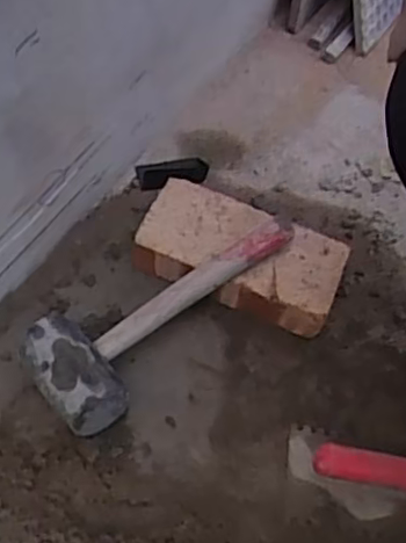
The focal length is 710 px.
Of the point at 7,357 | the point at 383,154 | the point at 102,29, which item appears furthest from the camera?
the point at 383,154

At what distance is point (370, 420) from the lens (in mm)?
787

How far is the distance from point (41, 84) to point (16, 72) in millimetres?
50

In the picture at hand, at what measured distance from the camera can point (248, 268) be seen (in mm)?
798

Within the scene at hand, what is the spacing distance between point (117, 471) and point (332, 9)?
0.804 meters

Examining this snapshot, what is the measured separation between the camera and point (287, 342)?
833 millimetres

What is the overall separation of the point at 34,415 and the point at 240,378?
0.764 ft

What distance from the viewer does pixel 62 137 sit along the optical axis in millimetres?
730

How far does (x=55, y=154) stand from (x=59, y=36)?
5.87 inches

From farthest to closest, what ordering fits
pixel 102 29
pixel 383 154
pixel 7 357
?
pixel 383 154 → pixel 7 357 → pixel 102 29

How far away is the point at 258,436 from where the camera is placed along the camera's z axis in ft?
2.539

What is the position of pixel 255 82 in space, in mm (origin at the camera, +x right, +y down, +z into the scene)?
(77, -276, 1042)

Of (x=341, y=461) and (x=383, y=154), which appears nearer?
(x=341, y=461)

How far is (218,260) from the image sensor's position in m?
0.780

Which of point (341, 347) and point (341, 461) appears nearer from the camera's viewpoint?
point (341, 461)

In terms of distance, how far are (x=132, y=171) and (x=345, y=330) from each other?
34.1 centimetres

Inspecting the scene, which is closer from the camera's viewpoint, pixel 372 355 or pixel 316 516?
pixel 316 516

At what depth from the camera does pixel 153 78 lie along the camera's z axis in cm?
85.4

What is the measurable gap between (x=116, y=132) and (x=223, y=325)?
26.3 centimetres

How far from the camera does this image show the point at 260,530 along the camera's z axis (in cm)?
72.2

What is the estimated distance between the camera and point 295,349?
82.8 cm

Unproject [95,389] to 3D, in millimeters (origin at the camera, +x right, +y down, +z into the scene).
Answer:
(-104, 114, 676)

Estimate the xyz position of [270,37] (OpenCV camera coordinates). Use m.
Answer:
(0.103, -0.356, 1.087)
